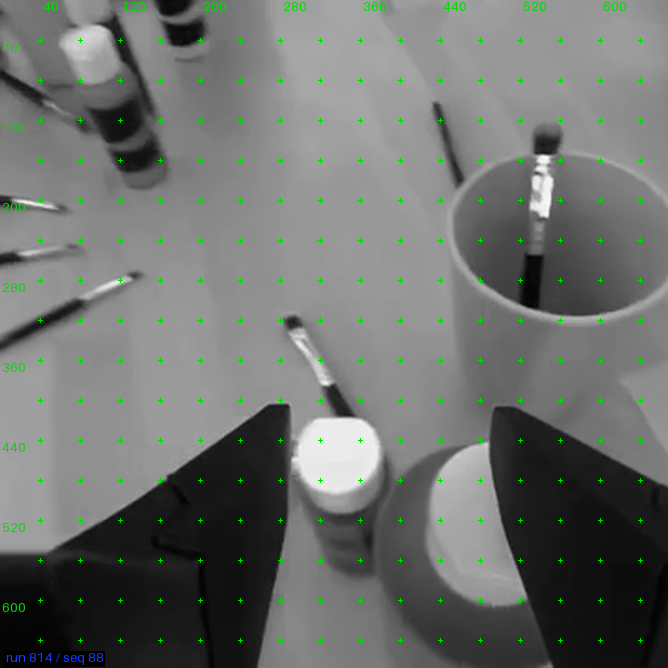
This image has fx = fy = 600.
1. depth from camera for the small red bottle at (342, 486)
7 inches
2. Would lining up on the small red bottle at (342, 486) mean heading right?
no
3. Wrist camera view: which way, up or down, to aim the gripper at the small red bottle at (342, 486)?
down
